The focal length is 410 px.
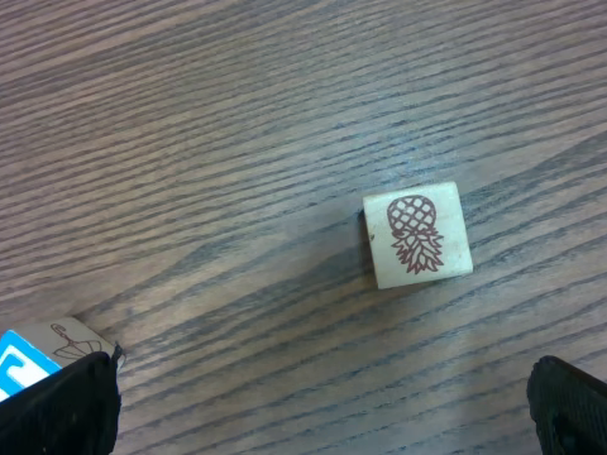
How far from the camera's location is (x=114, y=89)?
0.179 m

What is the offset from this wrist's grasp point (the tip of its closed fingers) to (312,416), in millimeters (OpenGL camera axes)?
(-3, -37, -61)

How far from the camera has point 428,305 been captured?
152mm

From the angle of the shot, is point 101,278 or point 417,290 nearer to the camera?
point 417,290

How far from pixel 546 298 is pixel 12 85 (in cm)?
23.8

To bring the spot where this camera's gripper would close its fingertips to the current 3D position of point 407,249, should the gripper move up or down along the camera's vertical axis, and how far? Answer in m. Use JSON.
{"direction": "up", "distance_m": 0.028}

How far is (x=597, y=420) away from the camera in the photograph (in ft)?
0.224

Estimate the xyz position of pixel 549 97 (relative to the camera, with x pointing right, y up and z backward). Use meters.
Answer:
(0.095, 0.050, -0.150)

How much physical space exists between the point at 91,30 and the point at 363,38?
118mm

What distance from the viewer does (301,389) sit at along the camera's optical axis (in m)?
0.157

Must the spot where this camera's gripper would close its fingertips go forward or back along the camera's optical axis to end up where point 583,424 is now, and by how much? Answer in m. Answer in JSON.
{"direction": "back", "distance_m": 0.022}

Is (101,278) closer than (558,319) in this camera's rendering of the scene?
No

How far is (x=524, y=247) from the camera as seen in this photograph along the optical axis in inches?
5.82

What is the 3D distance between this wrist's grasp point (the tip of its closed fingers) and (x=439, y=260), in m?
0.051

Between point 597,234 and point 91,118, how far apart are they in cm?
20.8

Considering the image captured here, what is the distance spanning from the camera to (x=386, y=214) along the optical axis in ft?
0.416

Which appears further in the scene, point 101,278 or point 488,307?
point 101,278

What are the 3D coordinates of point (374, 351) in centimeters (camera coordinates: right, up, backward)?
(2.7, -4.7, -15.4)

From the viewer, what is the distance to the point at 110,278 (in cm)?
17.3

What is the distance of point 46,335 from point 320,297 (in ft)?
0.325

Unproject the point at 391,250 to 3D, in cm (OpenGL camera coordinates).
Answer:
(2.7, -0.7, -12.6)

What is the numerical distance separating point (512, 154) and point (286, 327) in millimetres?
110

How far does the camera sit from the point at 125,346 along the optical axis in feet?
0.557

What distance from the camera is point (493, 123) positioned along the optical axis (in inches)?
6.02

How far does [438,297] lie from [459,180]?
46 millimetres
